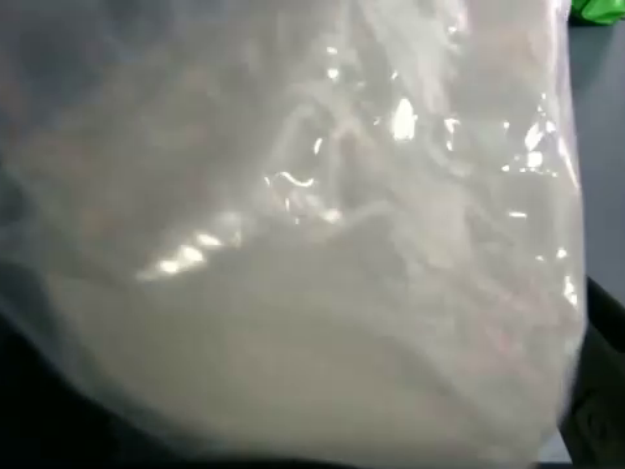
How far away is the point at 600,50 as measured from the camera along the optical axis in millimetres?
331

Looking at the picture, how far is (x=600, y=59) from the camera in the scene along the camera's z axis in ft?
1.065

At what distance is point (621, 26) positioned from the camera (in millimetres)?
351

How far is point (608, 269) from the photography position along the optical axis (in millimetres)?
226

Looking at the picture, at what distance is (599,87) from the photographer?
1.004 ft

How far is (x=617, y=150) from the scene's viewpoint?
27.4 cm

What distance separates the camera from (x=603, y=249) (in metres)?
0.232

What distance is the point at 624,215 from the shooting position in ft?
0.810

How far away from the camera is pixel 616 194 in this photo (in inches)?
10.04
